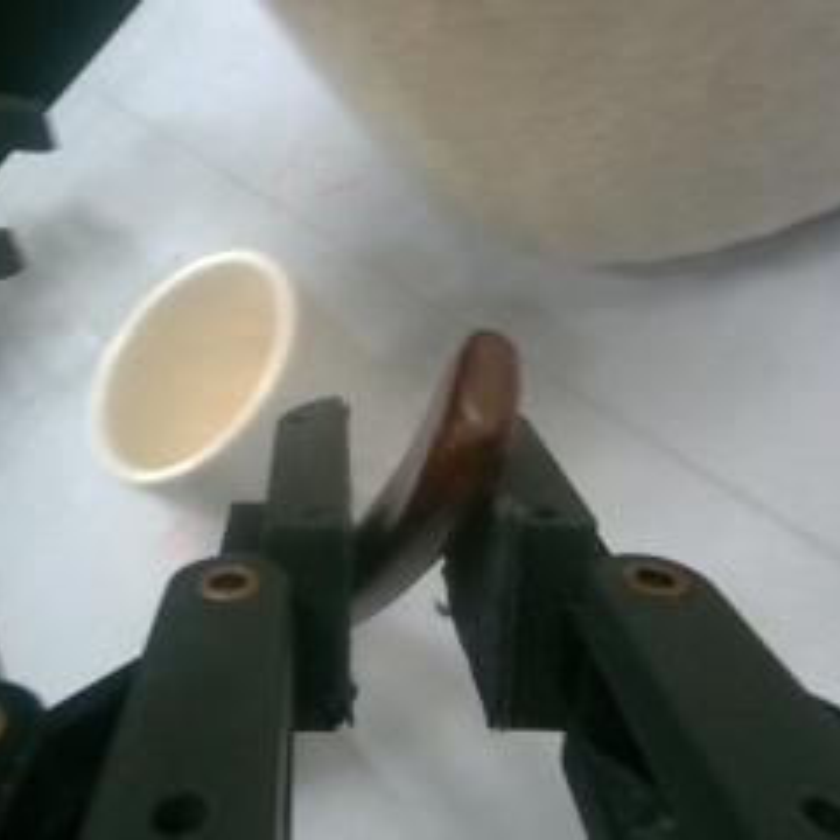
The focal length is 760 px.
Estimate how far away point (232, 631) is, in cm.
6.4
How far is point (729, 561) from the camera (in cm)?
16.0
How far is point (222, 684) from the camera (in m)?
0.058
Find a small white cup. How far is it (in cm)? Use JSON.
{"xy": [229, 351], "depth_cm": 21.7}
